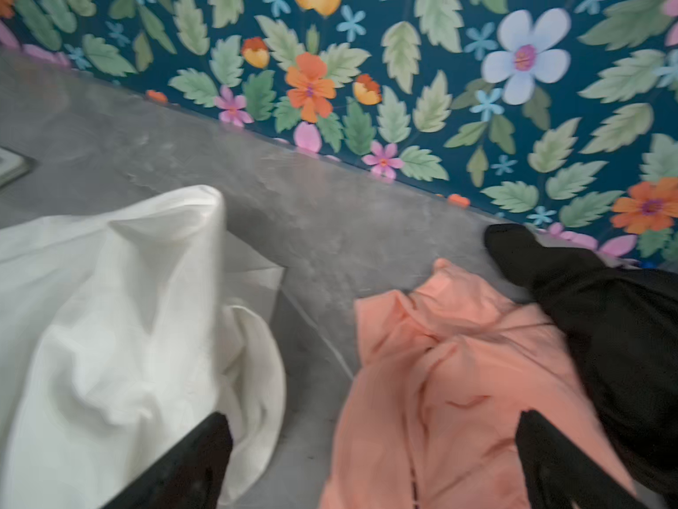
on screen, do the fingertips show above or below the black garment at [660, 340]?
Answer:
below
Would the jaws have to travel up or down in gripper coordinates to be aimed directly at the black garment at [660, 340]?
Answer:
down
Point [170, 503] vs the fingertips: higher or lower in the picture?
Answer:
lower
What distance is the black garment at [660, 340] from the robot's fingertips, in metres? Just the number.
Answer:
0.245
